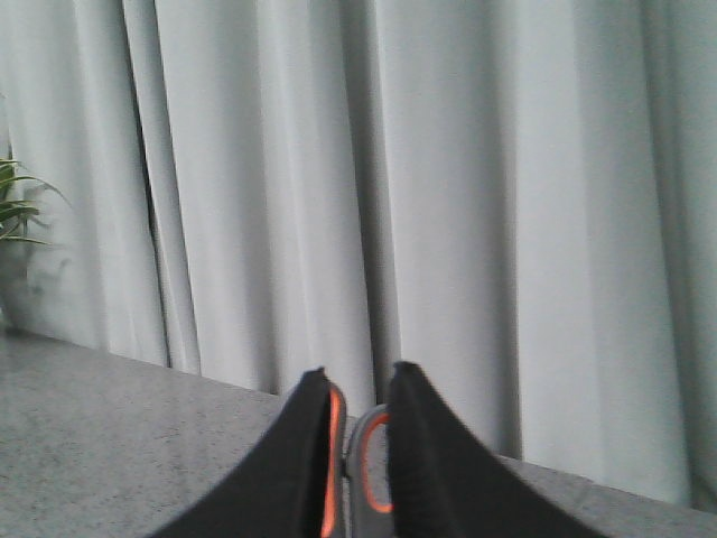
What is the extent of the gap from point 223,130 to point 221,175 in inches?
2.01

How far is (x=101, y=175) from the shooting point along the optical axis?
78.3 centimetres

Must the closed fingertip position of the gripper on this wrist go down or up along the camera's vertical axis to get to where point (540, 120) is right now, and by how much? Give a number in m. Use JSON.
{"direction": "up", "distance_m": 0.139}

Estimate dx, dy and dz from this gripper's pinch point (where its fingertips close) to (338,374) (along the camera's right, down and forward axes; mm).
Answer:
(-26, 94, 472)

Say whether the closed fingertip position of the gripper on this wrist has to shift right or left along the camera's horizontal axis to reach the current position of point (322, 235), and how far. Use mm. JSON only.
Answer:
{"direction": "left", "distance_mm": 43}

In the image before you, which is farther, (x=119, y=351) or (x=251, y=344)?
(x=119, y=351)

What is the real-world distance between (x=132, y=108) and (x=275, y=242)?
0.272m

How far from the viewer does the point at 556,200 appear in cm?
42.9

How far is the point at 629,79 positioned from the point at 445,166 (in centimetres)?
16.0

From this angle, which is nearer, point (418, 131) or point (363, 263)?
point (418, 131)

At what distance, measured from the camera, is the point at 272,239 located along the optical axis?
665 mm

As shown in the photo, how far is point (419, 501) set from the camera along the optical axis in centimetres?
7.3

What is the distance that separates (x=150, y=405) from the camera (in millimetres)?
638

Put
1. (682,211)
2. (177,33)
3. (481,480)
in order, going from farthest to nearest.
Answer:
(177,33) → (682,211) → (481,480)

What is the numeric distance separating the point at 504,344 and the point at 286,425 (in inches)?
17.72

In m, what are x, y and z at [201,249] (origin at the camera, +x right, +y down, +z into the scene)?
(-0.199, -0.010, 0.677)

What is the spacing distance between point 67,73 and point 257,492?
2.870 ft

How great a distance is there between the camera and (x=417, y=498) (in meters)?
0.076

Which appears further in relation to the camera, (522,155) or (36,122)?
(36,122)

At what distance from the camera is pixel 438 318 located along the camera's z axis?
51.9 centimetres

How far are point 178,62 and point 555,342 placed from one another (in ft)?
1.659

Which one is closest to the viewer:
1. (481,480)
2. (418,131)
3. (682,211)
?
(481,480)

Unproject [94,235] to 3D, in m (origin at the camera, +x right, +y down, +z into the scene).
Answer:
(-0.402, -0.032, 0.829)

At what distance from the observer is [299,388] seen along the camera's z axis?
101 mm

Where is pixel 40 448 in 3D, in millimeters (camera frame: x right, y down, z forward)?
(-319, 190, 549)

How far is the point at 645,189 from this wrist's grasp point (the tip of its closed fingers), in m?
0.360

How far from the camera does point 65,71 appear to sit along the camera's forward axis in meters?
0.791
